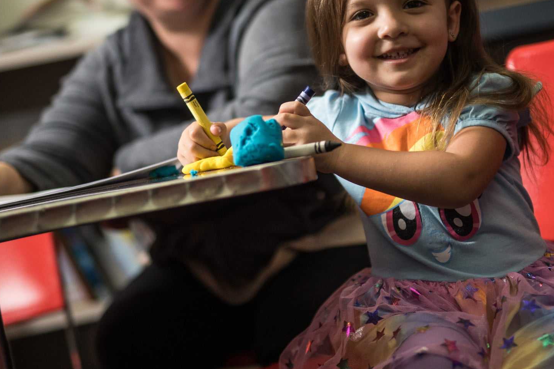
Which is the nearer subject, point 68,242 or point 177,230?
point 177,230

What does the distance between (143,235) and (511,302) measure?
33.1 inches

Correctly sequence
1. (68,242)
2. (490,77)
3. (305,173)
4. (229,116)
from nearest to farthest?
(305,173), (490,77), (229,116), (68,242)

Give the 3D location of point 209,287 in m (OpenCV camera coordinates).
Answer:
(-0.11, 0.16, 1.24)

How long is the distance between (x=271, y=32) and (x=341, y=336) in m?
0.53

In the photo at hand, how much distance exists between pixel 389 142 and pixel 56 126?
0.65 meters

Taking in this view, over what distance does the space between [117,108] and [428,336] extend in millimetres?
798

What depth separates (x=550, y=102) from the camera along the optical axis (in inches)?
39.4

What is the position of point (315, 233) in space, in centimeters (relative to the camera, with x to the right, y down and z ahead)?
(6, 7, 119)

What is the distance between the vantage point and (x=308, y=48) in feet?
3.50

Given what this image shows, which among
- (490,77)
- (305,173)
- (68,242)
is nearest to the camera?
(305,173)

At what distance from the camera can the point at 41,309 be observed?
1.44 m

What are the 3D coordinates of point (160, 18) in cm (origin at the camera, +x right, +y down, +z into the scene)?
(-20, -29, 135)

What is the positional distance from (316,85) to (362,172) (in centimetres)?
30

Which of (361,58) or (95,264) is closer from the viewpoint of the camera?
(361,58)

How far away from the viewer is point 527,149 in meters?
0.95

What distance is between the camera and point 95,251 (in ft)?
6.82

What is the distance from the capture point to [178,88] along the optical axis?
29.7 inches

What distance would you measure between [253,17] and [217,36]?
7 centimetres

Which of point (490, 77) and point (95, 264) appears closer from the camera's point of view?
point (490, 77)

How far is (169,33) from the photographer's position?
1.36 m

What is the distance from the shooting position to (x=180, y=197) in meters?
0.62

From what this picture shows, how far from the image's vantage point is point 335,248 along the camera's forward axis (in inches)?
45.8
